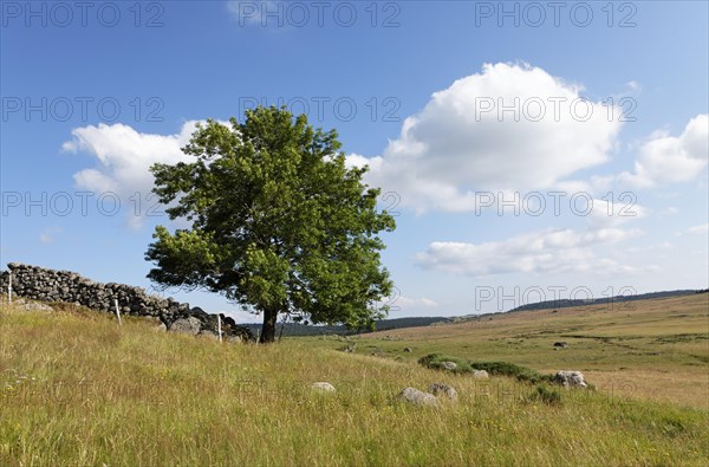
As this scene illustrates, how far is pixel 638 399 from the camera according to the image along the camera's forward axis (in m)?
19.0

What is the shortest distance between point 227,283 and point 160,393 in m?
20.1

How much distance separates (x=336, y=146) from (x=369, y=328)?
36.0 ft

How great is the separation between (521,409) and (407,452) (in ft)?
18.6

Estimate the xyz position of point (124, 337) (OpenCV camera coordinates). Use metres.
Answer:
(-7.31, 3.31, 15.24)

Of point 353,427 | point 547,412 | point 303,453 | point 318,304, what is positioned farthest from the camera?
point 318,304

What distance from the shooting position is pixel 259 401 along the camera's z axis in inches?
350

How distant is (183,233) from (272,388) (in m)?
13.9

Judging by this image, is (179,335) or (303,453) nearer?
(303,453)

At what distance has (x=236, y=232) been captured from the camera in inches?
1072

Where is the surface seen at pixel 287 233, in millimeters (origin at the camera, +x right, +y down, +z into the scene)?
(-3556, 0, 25531)

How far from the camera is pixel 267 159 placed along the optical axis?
2527 cm

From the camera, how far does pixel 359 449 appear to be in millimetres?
6102

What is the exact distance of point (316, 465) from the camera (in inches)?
201

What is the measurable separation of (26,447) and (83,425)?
2.67ft

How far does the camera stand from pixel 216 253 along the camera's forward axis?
24.5 metres

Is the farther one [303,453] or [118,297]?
[118,297]

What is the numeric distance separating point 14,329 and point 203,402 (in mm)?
9708

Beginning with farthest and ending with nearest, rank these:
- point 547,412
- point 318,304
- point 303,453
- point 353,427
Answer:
point 318,304
point 547,412
point 353,427
point 303,453

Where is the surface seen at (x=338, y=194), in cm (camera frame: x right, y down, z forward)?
(-92, -225, 2770)

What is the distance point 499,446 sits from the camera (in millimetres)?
6332

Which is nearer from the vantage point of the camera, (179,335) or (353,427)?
(353,427)

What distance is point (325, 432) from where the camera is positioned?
22.4 feet
